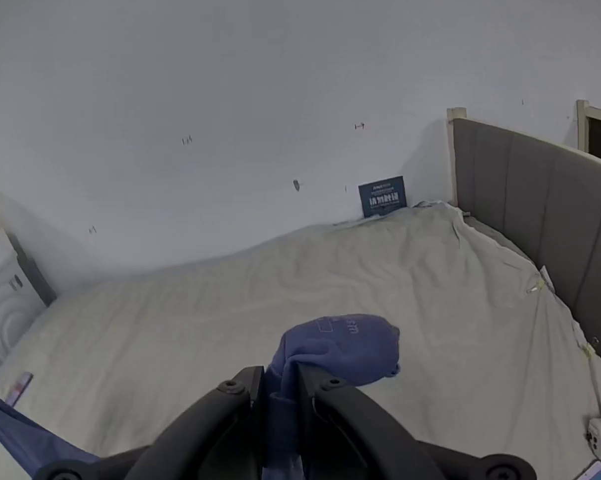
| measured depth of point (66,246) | 1.150m |
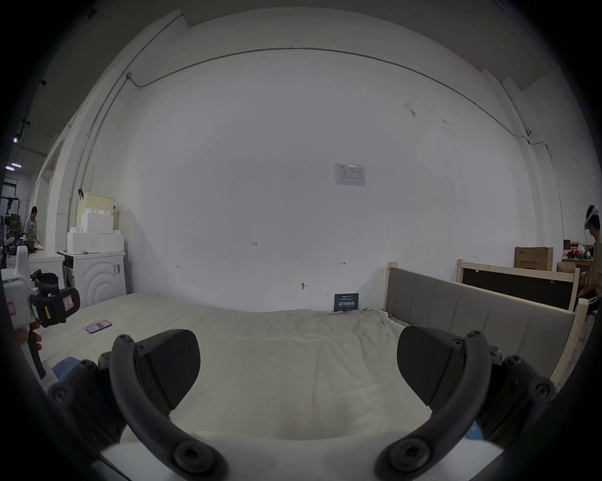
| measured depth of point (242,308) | 1.185m |
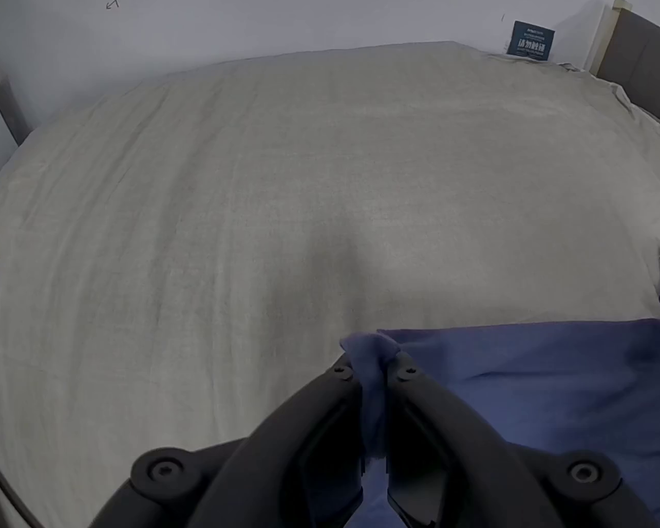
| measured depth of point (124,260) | 0.288m |
